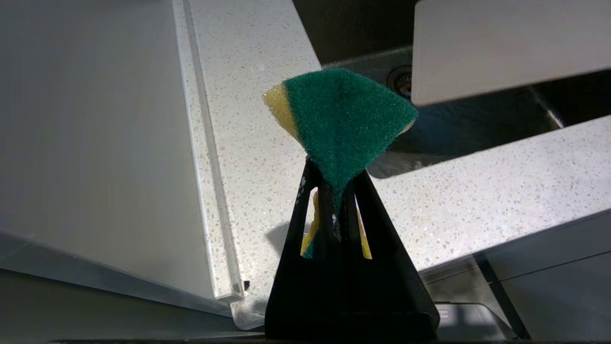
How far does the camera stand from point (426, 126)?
63.3 centimetres

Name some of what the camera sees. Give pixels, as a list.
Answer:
- board (506, 47)
- green-and-yellow sponge (341, 114)

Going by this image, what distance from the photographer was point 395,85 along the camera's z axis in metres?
0.694

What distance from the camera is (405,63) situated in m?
0.716

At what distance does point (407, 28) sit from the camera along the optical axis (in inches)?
27.22

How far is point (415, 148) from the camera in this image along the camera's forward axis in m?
0.603

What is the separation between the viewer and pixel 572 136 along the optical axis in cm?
34.8
